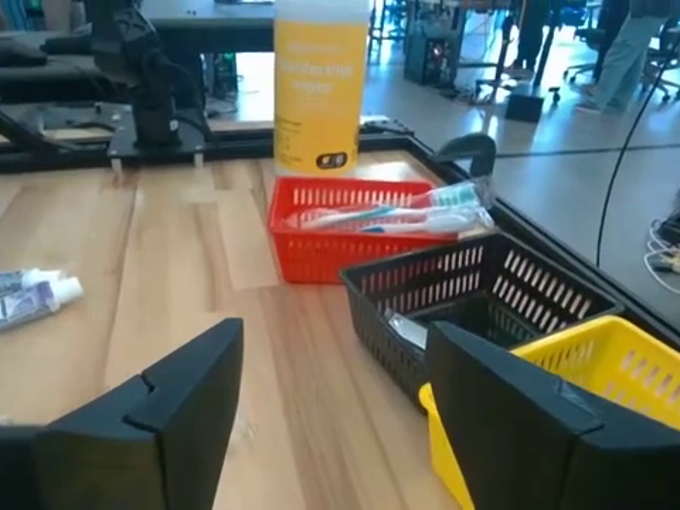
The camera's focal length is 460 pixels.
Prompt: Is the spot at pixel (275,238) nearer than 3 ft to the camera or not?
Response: Yep.

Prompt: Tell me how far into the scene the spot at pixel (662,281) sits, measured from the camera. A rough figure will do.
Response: 7 ft.

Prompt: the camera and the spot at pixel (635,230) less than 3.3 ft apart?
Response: Nope.

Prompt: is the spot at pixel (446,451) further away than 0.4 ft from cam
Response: Yep.

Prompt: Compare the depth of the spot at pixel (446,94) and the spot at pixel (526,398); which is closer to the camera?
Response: The spot at pixel (526,398).

